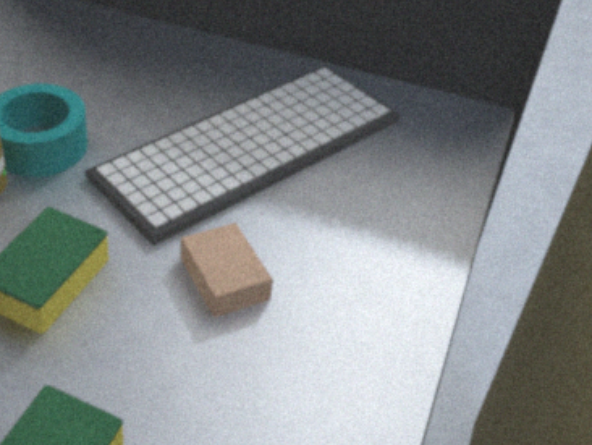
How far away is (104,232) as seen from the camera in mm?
796

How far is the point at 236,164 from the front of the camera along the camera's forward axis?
3.037ft

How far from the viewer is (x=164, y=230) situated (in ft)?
2.77

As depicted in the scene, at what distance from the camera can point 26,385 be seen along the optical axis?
2.331 feet

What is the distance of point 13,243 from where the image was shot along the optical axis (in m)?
0.77

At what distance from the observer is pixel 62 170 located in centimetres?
91.2

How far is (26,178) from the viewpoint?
35.38 inches
